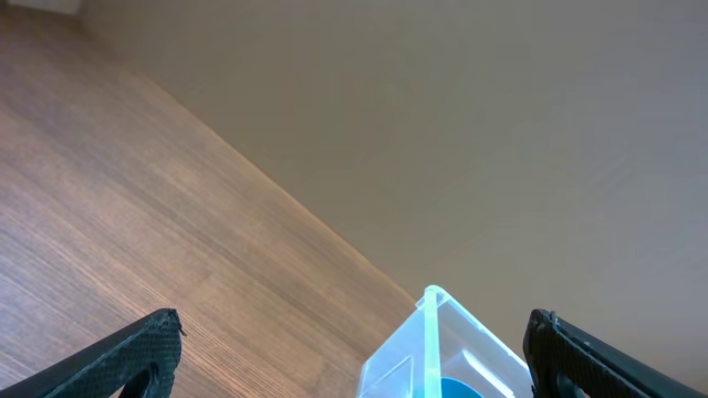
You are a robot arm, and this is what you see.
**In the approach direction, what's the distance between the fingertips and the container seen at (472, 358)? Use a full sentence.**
Depth-wise, along the approach, the container seen at (472, 358) lies in front of the fingers by 23.9 cm.

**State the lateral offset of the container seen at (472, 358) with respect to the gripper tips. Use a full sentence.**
In the left-right direction, the container seen at (472, 358) is displaced from the claw by 14.6 cm to the right.

